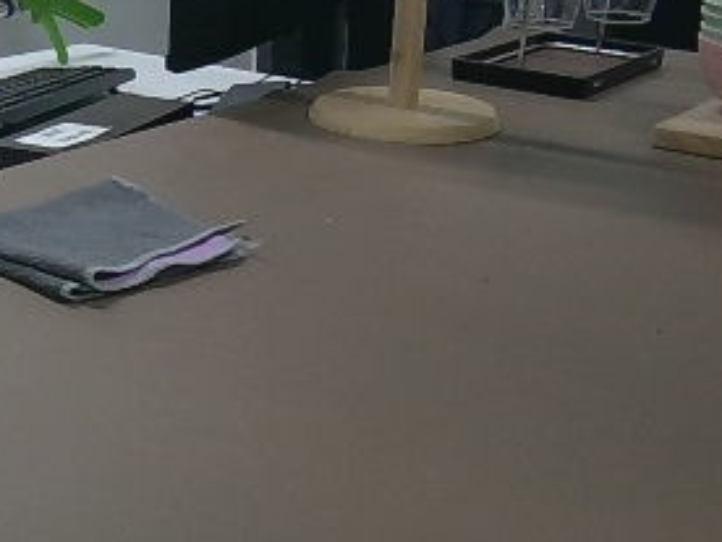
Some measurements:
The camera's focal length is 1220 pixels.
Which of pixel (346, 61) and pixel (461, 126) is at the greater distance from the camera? I'd go with pixel (346, 61).
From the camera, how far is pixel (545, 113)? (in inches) Roughly 40.8 in from the viewpoint.
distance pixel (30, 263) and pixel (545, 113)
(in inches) ~21.7 in
